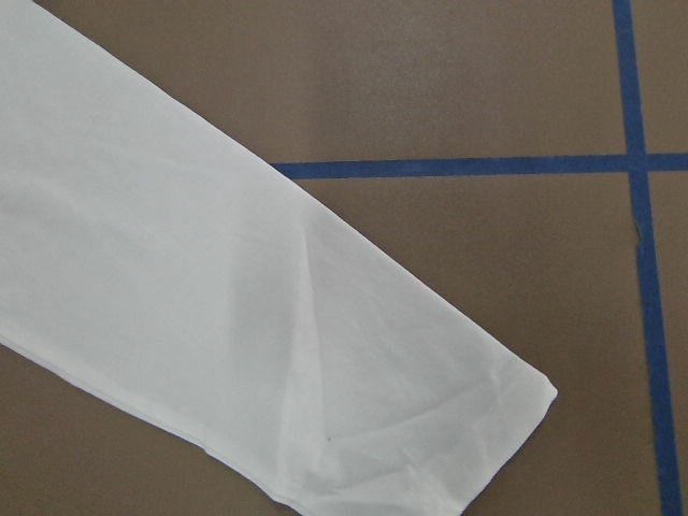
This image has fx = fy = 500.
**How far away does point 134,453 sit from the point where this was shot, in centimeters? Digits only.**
26.5

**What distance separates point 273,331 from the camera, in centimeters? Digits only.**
26.8

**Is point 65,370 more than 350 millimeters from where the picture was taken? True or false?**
false

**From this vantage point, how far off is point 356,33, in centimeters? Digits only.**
29.6

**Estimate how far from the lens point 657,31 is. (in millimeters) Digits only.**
277

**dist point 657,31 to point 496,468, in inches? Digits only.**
10.0

